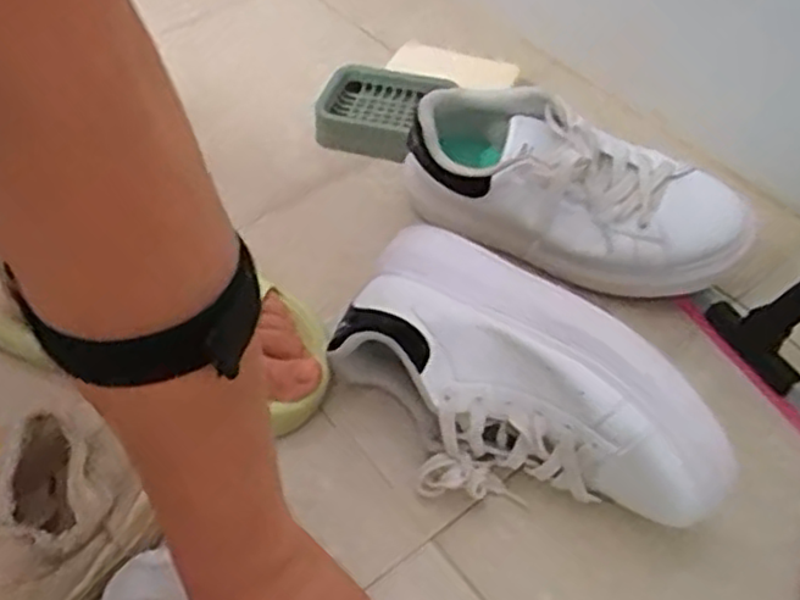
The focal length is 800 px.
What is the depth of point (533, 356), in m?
0.44
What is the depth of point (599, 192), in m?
0.55
